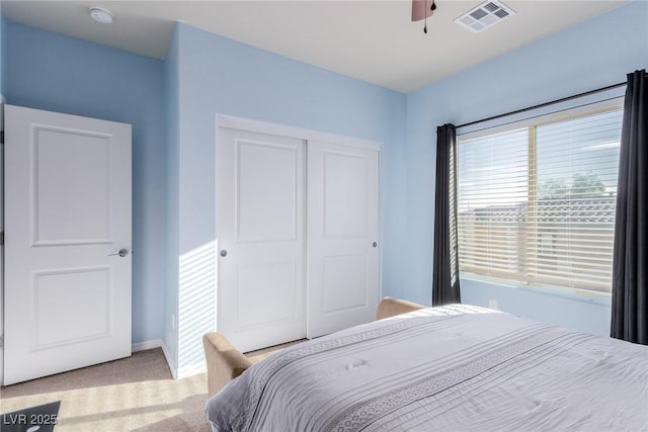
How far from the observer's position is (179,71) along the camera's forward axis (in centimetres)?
246

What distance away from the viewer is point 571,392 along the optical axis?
1.06 meters

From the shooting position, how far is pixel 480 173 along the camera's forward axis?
3.21 metres

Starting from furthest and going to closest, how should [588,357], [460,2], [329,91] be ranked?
[329,91] → [460,2] → [588,357]

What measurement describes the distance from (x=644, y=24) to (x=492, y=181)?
1428 mm

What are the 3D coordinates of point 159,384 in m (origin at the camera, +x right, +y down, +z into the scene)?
(-1.19, 1.22, 2.35)

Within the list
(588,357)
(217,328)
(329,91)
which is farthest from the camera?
(329,91)

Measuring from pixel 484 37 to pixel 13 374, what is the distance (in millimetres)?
4374

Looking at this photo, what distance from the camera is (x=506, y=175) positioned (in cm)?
299

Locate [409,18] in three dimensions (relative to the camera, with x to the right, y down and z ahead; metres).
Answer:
(0.63, -1.46, 2.42)

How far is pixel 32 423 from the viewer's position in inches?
74.8

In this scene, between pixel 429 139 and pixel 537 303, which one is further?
pixel 429 139

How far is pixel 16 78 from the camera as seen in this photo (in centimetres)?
248

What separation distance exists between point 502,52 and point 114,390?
4087mm

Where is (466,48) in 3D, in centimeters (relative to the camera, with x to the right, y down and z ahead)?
(123, -146, 282)

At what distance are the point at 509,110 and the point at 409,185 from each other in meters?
1.28

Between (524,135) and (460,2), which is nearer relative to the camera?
(460,2)

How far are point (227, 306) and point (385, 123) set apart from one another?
8.33 ft

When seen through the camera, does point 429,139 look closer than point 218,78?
No

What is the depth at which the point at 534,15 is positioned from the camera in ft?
7.75

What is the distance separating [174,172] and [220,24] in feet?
3.90

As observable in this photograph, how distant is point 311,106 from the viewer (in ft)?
10.3

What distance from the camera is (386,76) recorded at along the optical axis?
11.1 ft
